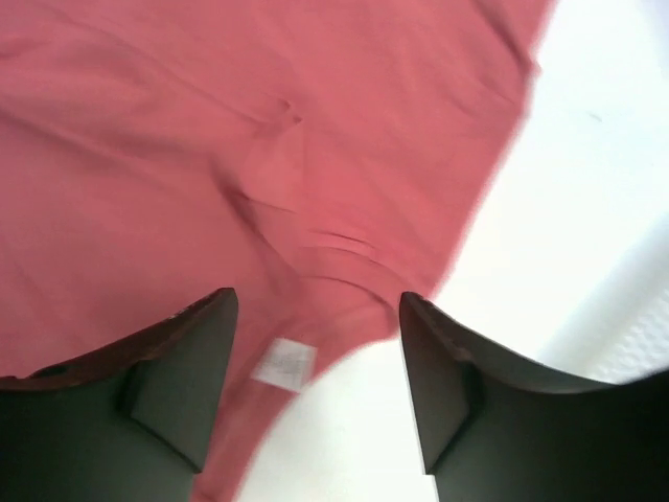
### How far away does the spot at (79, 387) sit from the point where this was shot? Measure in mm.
around 62 mm

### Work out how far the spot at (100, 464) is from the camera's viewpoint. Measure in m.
around 0.066 m

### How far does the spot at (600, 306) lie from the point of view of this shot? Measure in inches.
around 11.3 in

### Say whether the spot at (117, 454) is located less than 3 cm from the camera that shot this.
nope

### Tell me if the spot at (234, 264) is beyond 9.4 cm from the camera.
yep

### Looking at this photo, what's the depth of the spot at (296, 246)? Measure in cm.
around 22.8 cm

